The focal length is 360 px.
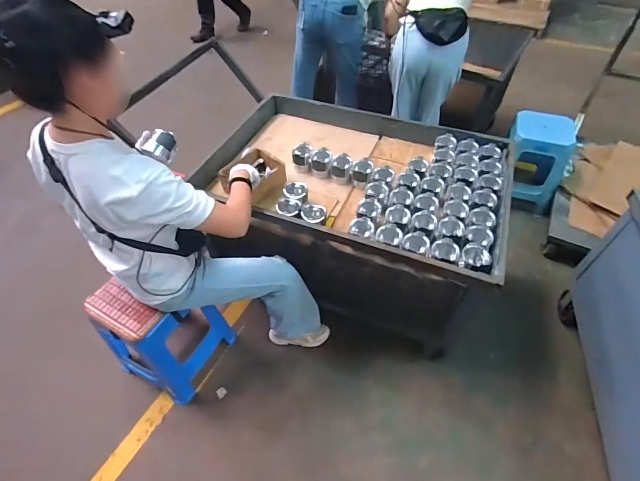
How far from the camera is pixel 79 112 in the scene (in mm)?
762

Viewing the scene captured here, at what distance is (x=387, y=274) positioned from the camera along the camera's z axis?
3.770 feet

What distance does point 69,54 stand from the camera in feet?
2.258

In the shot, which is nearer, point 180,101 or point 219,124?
point 180,101

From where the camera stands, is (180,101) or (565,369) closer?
(565,369)

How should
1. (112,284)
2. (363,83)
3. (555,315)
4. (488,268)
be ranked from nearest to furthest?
(488,268), (112,284), (555,315), (363,83)

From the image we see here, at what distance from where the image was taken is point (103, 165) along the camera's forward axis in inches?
30.00

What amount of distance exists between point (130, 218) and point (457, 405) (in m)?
1.288

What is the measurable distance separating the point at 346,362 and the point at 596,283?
0.990 m

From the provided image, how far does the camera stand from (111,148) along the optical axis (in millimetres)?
807

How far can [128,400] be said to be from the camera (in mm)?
1697

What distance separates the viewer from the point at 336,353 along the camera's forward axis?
1.524m

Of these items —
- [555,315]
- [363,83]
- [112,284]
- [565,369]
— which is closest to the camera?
[112,284]

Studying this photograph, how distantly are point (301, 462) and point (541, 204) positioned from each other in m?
1.729

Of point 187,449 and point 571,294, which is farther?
point 571,294

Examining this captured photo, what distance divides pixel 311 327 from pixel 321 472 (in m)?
0.525

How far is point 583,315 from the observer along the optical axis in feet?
4.552

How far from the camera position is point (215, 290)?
1.178 metres

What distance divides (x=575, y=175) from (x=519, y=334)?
41.38 inches

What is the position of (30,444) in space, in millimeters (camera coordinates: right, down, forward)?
(-1228, 862, 1526)

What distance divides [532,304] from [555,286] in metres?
0.291

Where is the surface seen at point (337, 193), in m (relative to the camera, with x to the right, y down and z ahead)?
(0.064, -0.177, 1.346)

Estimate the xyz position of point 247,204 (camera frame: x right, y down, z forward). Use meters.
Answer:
(-0.201, -0.100, 0.995)
